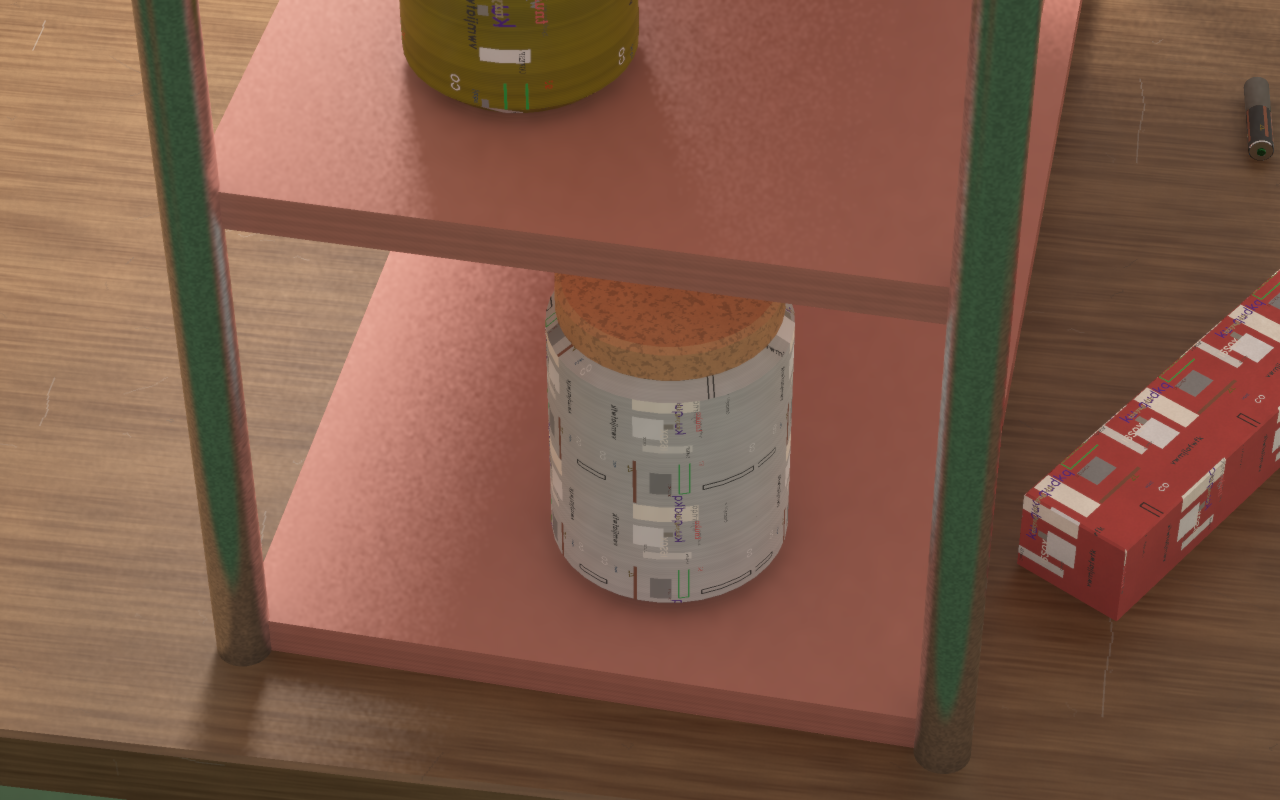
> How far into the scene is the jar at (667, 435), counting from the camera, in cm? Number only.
110.4
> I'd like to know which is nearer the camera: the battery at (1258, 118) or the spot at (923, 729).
spot at (923, 729)
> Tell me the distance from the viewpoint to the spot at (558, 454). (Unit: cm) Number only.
114.4
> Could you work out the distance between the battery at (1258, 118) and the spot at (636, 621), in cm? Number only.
38.7
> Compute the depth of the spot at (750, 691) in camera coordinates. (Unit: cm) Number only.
113.6
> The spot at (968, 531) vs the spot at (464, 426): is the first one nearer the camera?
yep
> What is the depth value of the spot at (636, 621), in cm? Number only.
116.0
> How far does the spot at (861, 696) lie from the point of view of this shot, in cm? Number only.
113.4
